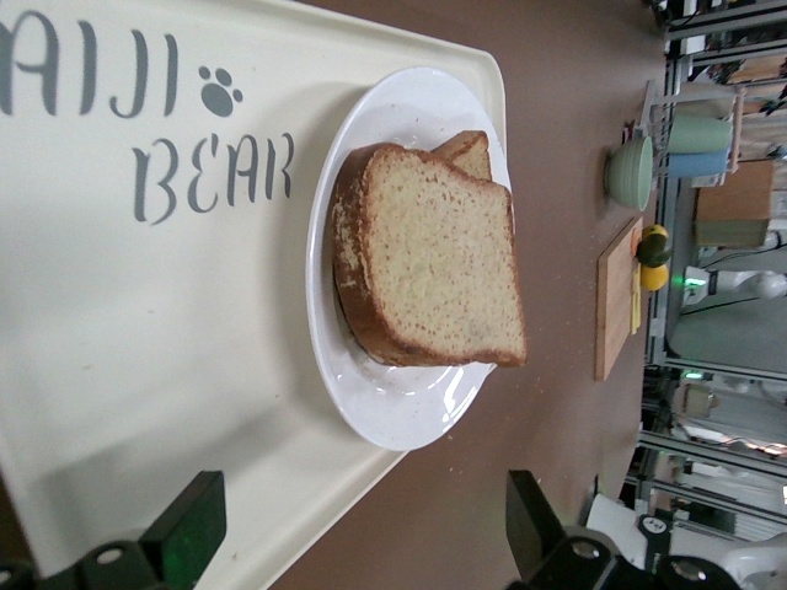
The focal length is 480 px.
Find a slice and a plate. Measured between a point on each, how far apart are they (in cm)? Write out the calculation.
Slice: at (424, 263), depth: about 23.0 cm
Plate: at (400, 408), depth: about 29.4 cm
Offset across the image: about 8.5 cm
Depth offset = 29.4 - 23.0 = 6.4 cm
Straight-line distance = sqrt(offset across the image^2 + depth offset^2) = sqrt(8.5^2 + 6.4^2) = 10.6 cm
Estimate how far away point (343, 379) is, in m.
0.24
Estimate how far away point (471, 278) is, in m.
0.26
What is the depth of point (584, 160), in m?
0.67
